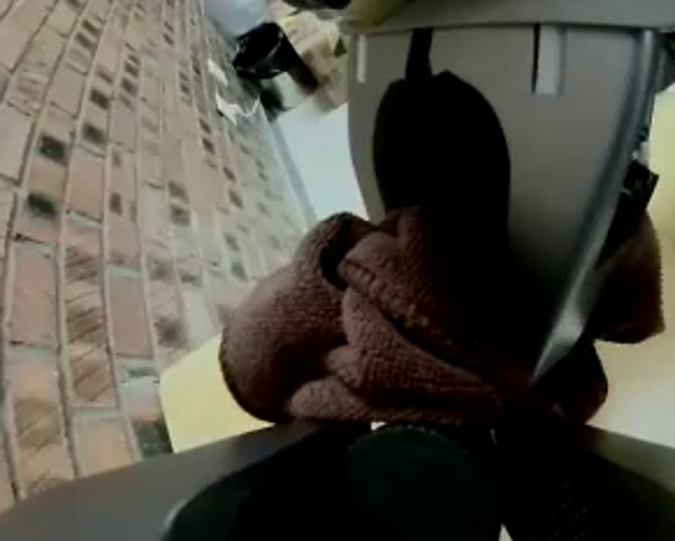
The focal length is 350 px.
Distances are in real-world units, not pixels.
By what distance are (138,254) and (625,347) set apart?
0.58m

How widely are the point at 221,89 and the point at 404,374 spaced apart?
1287 millimetres

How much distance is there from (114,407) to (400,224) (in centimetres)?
38.6

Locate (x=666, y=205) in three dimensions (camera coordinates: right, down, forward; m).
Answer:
(0.254, -0.049, 0.193)

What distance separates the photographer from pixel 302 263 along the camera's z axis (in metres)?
0.11

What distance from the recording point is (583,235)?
0.06m

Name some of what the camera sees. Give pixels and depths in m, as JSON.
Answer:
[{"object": "brown terry cloth", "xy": [402, 326], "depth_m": 0.089}]

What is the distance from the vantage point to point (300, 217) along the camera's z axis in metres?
1.17

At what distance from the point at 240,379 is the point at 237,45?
5.778ft

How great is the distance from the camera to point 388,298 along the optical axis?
9.1 cm

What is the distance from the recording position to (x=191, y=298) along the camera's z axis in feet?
1.79

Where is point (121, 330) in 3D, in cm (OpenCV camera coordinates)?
(-25.9, 7.3, 40.6)

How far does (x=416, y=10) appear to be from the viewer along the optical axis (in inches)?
3.14

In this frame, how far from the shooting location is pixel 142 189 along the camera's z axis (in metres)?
0.56

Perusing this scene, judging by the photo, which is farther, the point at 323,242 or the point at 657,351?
the point at 657,351

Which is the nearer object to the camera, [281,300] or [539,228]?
[539,228]

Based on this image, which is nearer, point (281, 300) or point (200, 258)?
point (281, 300)

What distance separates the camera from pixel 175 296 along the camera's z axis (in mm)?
517
